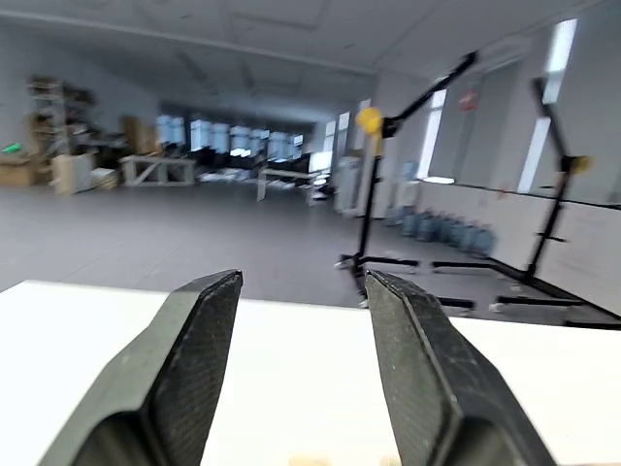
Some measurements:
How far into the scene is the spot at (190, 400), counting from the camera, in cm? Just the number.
6.4

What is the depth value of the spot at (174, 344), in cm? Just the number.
6.0

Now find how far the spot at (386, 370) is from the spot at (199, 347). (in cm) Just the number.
5.0

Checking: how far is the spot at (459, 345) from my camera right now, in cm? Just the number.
6.2

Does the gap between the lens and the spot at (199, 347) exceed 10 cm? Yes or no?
No

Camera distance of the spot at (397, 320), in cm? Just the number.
7.5

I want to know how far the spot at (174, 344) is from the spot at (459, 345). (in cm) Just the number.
5.9

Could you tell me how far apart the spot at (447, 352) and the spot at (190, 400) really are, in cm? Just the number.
5.5

